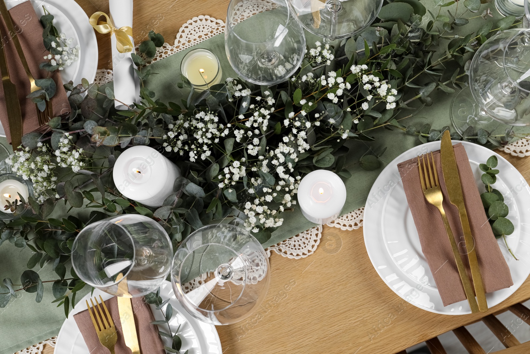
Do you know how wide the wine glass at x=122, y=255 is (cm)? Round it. 8 cm
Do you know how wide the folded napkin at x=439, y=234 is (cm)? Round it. 8 cm
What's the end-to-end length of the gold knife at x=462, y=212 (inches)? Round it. 9 in
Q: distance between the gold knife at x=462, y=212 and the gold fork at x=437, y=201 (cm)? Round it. 3 cm
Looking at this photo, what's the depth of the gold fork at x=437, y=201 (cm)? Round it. 54 cm
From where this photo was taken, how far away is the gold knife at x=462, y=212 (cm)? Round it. 54 cm
